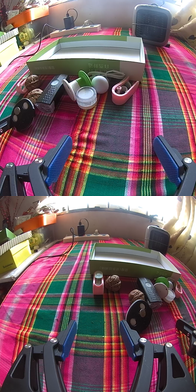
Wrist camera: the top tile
Q1. Is point <186, 22> at less than 0.2 metres from the camera? (Y/N)
A1. N

Q2. Please compare the green-and-white spool at <77, 84> and the small heater at <151, 25> and say which is nearer to the camera.
A2. It's the green-and-white spool.

Q3. How far does the white ball at <100, 84> sit from the power strip at <75, 30>? Round it.
A3. About 0.44 metres apart.

Q4. Estimate the distance between the camera and point <127, 51>. Round it.
A4. 0.26 metres.

Q5. Is the power strip at <75, 30> farther from the camera than the white ball at <100, 84>, or is it the other way around?
A5. The power strip lies farther out.

Q6. camera to point <46, 57> longer than camera to point <56, 177>? (Y/N)
A6. Y

Q7. Now determine: point <141, 82> or point <178, 135>, which is farther from the camera?
A7. The more distant is point <141, 82>.

Q8. Estimate the camera's range to point <193, 90>. Round it.
A8. Its depth is about 0.15 metres.

